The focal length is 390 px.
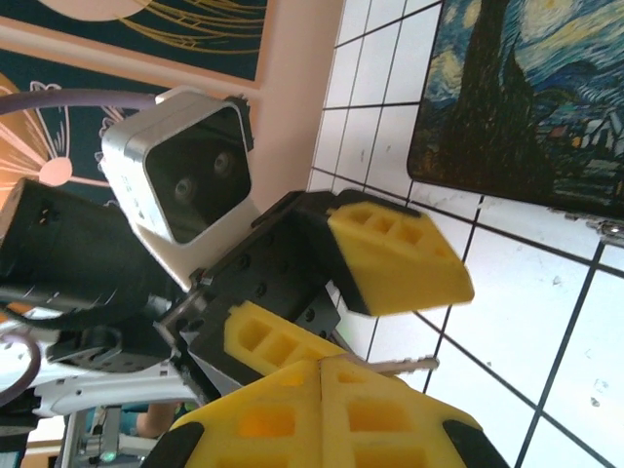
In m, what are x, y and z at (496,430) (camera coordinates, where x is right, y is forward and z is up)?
(0.133, 0.274, -0.138)

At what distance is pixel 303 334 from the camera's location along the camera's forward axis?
0.12 m

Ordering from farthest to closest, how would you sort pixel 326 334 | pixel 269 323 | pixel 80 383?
pixel 80 383 > pixel 326 334 > pixel 269 323

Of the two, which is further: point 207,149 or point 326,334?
point 326,334

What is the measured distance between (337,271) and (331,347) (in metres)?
0.07

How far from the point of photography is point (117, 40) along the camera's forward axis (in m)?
0.60

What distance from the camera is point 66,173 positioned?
62.8 cm

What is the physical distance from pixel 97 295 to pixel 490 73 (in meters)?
0.23

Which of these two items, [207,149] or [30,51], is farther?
[30,51]

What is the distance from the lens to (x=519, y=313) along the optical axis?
0.27m

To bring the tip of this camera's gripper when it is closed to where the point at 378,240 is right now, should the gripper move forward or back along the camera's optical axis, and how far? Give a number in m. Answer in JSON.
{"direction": "forward", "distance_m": 0.062}

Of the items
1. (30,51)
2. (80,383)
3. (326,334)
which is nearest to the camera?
(326,334)

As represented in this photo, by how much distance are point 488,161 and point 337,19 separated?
55.2cm

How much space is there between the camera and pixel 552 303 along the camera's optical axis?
0.25 meters

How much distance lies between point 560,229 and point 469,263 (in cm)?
8.0

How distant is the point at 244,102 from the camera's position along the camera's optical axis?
14.5 cm

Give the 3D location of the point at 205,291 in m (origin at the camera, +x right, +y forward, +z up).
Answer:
(-0.043, 0.155, -0.021)

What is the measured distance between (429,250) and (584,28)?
0.11 meters

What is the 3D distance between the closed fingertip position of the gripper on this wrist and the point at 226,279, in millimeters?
76

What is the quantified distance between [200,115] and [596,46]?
155 mm

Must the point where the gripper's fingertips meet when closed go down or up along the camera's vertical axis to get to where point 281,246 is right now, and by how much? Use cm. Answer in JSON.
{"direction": "up", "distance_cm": 3.1}

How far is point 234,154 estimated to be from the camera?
14.9 cm

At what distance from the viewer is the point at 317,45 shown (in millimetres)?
691

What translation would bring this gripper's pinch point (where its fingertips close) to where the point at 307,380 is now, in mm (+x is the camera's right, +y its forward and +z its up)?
(-3, -15, 5)

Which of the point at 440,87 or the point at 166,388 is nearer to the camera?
the point at 440,87

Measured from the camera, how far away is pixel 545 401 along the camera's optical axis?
0.24 meters

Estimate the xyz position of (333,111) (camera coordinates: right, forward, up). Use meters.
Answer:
(0.036, 0.616, 0.202)
